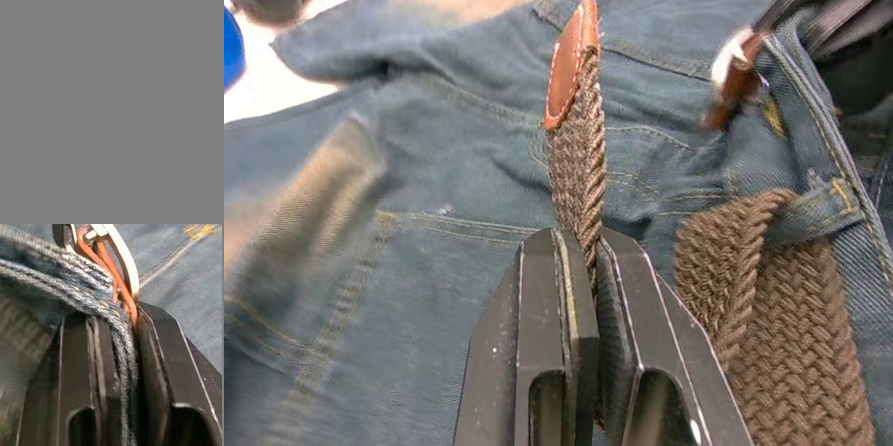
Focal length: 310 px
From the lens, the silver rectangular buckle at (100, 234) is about nine centimetres away.
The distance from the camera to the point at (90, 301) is eight centimetres.
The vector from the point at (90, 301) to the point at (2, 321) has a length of six centimetres.
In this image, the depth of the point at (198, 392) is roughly six centimetres.
